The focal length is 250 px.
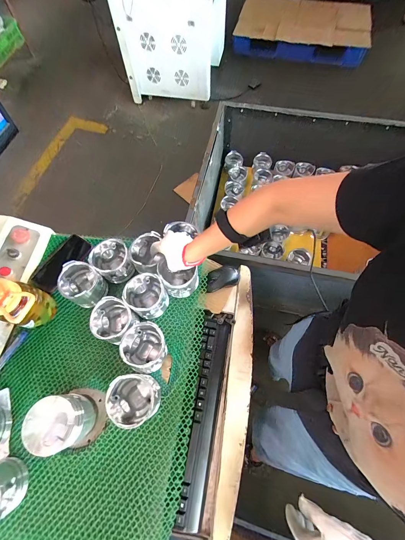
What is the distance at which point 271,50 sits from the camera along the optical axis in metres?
2.142

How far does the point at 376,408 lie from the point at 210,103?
7.522 feet

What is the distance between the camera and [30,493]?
1.571ft

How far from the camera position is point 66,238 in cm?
72.1

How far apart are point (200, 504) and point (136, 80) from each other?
8.132 ft

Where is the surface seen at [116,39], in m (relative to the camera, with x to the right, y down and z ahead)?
(-0.595, -1.601, 1.757)

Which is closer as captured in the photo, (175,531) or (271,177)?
(175,531)

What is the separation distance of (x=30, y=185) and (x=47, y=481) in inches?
69.30

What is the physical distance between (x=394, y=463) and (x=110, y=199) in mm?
2340

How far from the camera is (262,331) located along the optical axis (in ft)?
4.213

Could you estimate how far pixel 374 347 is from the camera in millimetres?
246

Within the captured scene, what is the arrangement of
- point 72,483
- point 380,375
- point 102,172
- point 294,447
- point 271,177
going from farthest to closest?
point 102,172
point 271,177
point 294,447
point 72,483
point 380,375

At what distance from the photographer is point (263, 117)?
1.056m

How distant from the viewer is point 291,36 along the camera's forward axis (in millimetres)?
1929

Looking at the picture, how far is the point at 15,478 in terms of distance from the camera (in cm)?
46.5

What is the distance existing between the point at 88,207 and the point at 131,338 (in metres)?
1.958

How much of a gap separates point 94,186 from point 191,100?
41.42 inches

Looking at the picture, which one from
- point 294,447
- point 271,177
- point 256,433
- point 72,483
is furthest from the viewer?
point 271,177

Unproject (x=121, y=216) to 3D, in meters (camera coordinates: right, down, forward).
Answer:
(-0.731, -0.484, 2.292)

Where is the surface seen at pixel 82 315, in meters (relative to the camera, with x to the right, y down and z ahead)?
(-0.298, 0.112, 0.626)

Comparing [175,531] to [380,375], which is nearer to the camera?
[380,375]

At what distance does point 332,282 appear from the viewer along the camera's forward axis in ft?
2.518

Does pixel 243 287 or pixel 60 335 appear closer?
pixel 60 335
